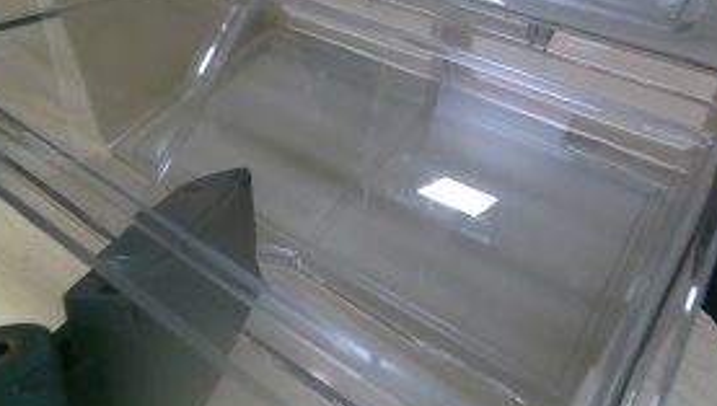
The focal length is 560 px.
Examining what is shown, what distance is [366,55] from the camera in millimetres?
301

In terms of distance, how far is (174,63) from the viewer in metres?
0.300

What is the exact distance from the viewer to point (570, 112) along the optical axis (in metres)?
0.253

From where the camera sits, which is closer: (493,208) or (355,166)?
(493,208)

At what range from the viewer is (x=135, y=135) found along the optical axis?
0.295 metres

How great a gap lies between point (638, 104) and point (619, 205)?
0.061 meters

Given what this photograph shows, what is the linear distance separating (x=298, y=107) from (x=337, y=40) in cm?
5.4

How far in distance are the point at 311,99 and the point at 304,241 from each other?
8.6 centimetres

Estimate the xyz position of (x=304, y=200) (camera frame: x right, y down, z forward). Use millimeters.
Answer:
(-23, -2, 251)

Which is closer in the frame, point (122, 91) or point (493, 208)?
point (493, 208)

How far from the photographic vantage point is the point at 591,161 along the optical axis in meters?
0.234

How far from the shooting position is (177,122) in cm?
29.6

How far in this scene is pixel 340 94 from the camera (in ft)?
0.943

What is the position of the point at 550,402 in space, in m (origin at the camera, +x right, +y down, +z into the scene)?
(0.063, 0.065, 0.181)

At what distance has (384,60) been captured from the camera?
11.66 inches

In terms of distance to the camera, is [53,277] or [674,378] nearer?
[674,378]

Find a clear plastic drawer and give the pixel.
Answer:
(425, 246)

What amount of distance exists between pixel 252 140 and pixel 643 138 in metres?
0.182
